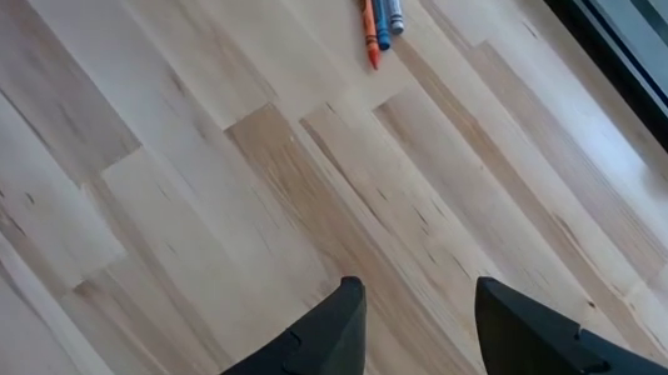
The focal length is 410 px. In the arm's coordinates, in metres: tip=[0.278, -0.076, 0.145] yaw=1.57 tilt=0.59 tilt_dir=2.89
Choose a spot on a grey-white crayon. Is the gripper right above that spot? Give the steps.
Grey-white crayon: pixel (395, 18)
Spot straight below the gripper: (363, 302)
Error right in the image ≈ 0.018 m
Error up in the image ≈ 0.204 m
Image right, in the arm's axes = (cos(yaw), sin(yaw)) = (cos(1.57), sin(1.57)) = (0.001, 1.000)
Image up, in the arm's axes = (-sin(yaw), cos(yaw)) = (-1.000, 0.001)
Move = error right × image right + error up × image up = 0.018 × (0.001, 1.000) + 0.204 × (-1.000, 0.001) = (-0.204, 0.018) m
New position = tip + move = (0.278, -0.076) + (-0.204, 0.018) = (0.074, -0.058) m
Distance to move = √((-0.204)² + 0.018²) = 0.205 m
Lined up (within 0.02 m)? 0.205 ≥ 0.02, so no
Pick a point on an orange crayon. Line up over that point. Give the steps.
Orange crayon: pixel (373, 49)
Spot straight below the gripper: (363, 302)
Error right in the image ≈ 0.002 m
Error up in the image ≈ 0.177 m
Image right, in the arm's axes = (cos(yaw), sin(yaw)) = (cos(1.57), sin(1.57)) = (0.001, 1.000)
Image up, in the arm's axes = (-sin(yaw), cos(yaw)) = (-1.000, 0.001)
Move = error right × image right + error up × image up = 0.002 × (0.001, 1.000) + 0.177 × (-1.000, 0.001) = (-0.177, 0.002) m
New position = tip + move = (0.278, -0.076) + (-0.177, 0.002) = (0.101, -0.074) m
Distance to move = √((-0.177)² + 0.002²) = 0.177 m
Lined up already (within 0.02 m)? 0.177 ≥ 0.02, so no
